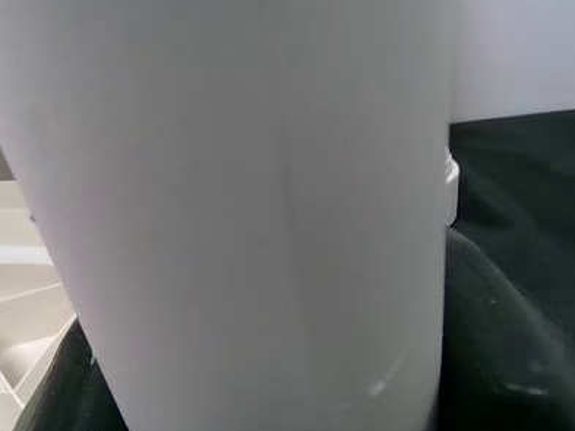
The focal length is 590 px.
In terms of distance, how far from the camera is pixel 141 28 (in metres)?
0.04

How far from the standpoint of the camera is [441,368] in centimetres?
6.4

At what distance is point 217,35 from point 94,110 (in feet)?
0.04

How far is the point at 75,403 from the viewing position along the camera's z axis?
0.196ft

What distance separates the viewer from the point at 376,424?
0.190ft

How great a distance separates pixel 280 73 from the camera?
4.8 cm

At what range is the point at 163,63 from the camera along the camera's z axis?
4.6cm

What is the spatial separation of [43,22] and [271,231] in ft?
0.09

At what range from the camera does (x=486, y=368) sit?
0.06m

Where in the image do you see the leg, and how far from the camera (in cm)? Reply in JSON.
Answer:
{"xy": [223, 174], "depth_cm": 5.1}

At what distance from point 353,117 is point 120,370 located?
3.2 cm

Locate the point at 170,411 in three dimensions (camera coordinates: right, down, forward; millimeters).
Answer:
(-11, 19, 55)

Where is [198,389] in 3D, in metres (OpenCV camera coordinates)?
(-0.008, 0.016, 0.054)

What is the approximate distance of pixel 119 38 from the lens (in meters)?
0.04

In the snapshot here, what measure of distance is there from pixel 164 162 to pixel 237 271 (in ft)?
0.04
